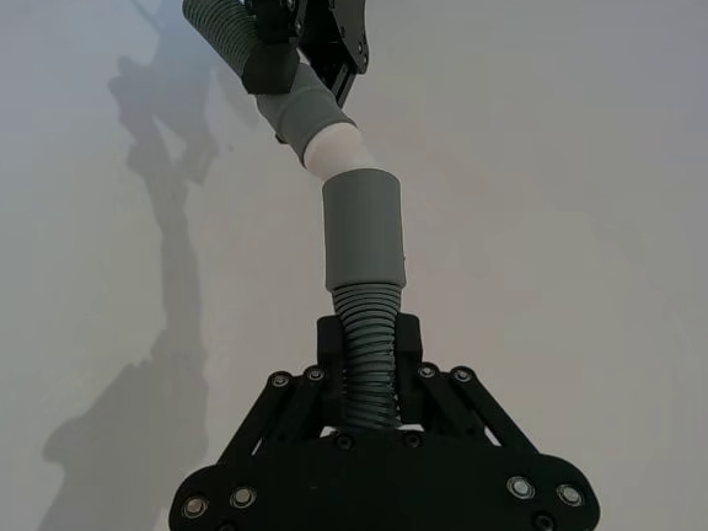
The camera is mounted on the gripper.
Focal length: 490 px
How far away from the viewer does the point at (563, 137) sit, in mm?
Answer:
497
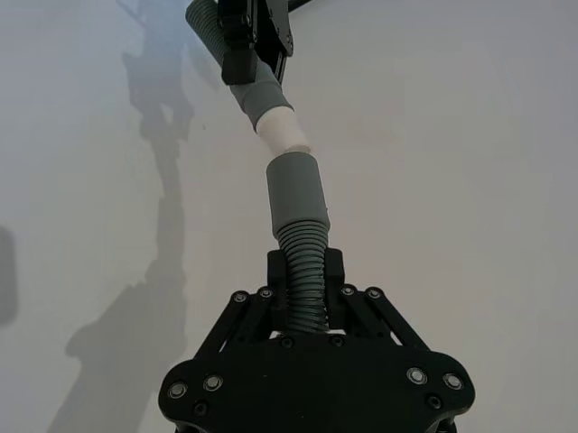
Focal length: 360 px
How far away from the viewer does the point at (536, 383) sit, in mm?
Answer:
372
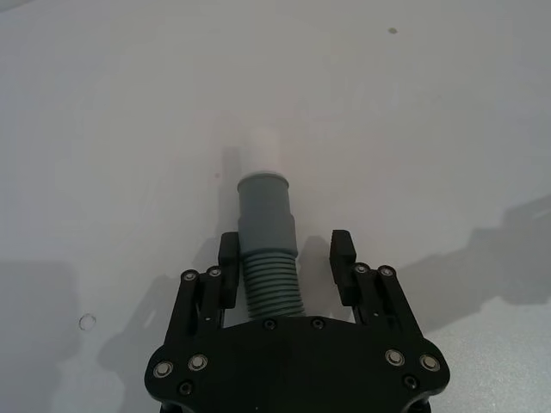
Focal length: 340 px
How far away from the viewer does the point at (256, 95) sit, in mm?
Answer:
211
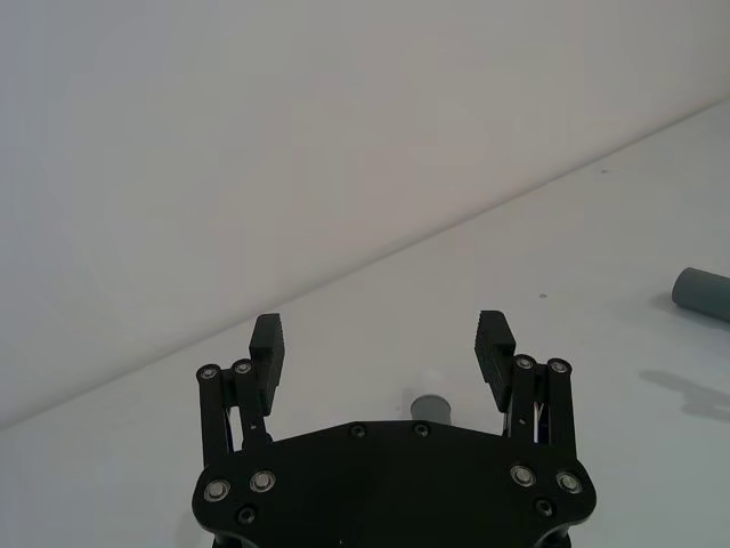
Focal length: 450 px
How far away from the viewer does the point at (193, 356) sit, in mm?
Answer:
432
